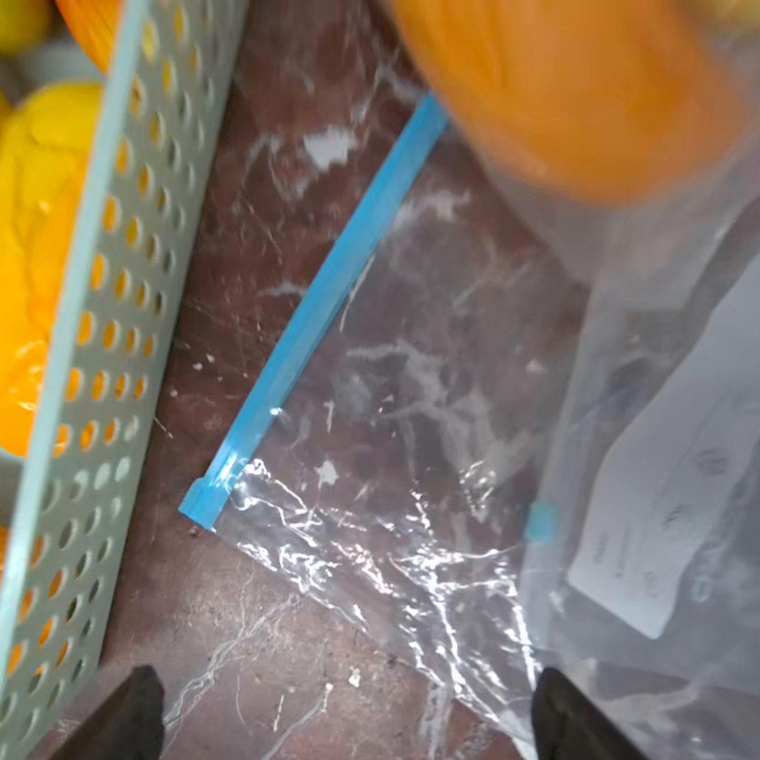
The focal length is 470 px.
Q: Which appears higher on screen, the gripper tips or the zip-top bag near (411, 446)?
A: the zip-top bag near (411, 446)
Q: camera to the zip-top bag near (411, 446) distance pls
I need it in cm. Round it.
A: 20
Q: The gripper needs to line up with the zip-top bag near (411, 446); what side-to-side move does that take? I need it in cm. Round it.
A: 3 right
